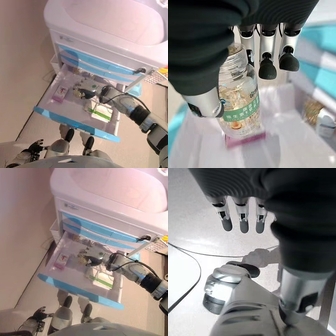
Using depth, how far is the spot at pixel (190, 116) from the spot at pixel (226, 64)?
About 21.8 centimetres
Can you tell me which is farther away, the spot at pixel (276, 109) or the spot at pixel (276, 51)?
The spot at pixel (276, 51)
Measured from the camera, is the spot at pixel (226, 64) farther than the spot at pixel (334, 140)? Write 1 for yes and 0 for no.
0
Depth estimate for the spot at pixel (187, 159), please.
About 20.5 centimetres
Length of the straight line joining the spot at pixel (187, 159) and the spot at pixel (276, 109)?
About 26.0 centimetres
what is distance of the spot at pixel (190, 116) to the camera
About 25.0 centimetres
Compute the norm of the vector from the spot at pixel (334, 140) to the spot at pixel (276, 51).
About 46.2 centimetres
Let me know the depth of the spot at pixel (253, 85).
About 10.9 centimetres
